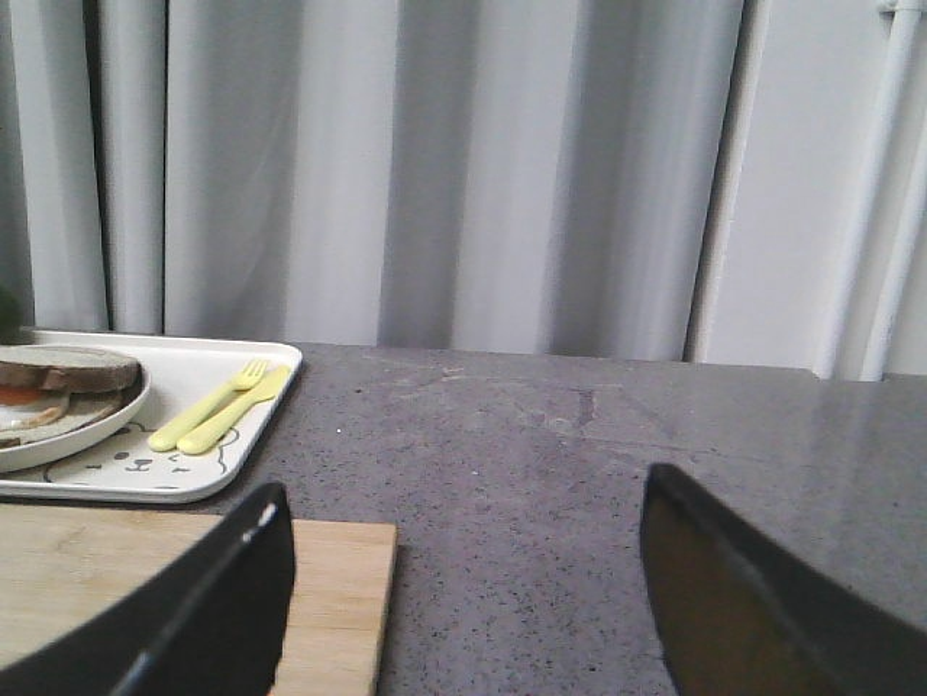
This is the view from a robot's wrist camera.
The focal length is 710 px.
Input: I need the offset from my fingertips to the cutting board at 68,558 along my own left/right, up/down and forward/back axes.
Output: 206 millimeters to the left; 169 millimeters down; 207 millimeters forward
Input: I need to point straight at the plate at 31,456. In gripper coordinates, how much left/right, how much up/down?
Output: 279 millimeters to the left; 165 millimeters down
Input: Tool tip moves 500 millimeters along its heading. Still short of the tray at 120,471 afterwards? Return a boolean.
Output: False
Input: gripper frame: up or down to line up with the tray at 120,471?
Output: Down
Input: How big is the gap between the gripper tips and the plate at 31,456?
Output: About 443 millimeters
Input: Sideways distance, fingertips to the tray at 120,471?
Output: 230 millimeters to the left
